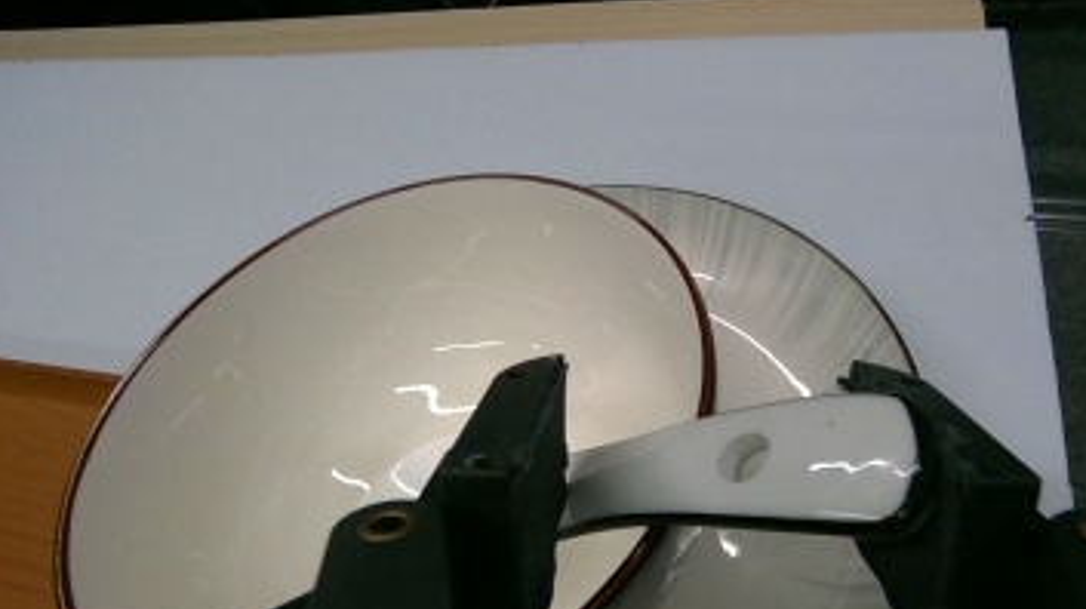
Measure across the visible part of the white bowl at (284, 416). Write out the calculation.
Real size ≈ 11.4 cm
Edges: (62, 520), (666, 244)
Size in the image = sqrt((666 - 62)^2 + (520 - 244)^2) = 664 px
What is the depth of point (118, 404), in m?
0.12
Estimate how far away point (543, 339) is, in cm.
16.1
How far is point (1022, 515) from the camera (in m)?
0.07
